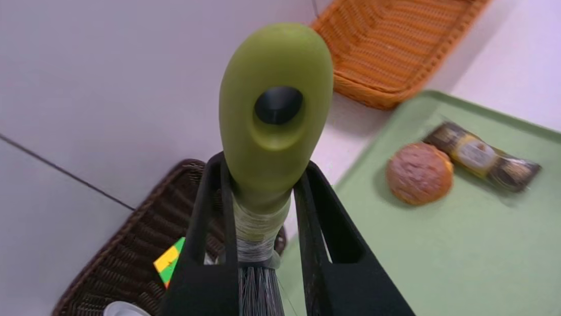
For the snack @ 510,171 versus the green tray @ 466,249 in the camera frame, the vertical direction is up.
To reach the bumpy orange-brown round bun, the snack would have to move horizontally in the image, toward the left.
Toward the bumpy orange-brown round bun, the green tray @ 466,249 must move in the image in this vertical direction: up.
